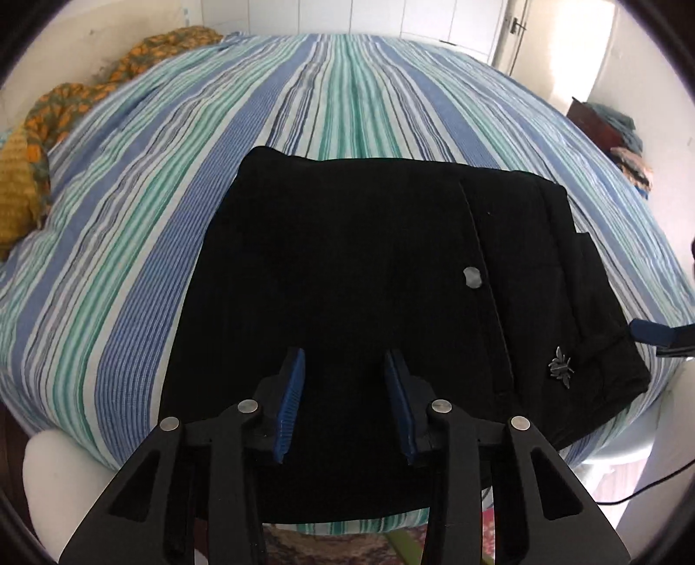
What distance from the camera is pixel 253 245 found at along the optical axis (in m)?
0.153

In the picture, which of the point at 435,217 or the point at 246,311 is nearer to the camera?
the point at 246,311

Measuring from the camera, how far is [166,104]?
0.363 m

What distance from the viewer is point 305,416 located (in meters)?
0.110

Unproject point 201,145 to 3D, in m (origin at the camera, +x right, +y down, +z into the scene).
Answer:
(-0.186, -0.185, 0.277)

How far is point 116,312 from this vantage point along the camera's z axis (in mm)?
150

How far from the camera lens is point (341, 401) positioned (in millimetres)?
114

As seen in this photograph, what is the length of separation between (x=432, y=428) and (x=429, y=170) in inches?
6.75

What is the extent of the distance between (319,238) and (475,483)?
13.8 centimetres

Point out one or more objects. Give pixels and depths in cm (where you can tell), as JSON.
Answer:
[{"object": "orange patterned blanket", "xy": [65, 113]}, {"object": "pale button", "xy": [471, 277], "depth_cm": 14.1}, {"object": "small silver emblem", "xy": [562, 370]}]

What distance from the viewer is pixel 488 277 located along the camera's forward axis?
141 mm

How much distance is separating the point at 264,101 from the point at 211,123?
0.102 m

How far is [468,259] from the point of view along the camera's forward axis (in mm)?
146

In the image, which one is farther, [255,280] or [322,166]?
[322,166]

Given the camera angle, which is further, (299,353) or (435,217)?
(435,217)

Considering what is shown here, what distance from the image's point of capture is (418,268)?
5.67 inches

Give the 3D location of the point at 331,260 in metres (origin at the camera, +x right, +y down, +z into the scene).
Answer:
(-0.007, -0.015, 0.146)

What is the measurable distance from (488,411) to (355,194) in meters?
0.148
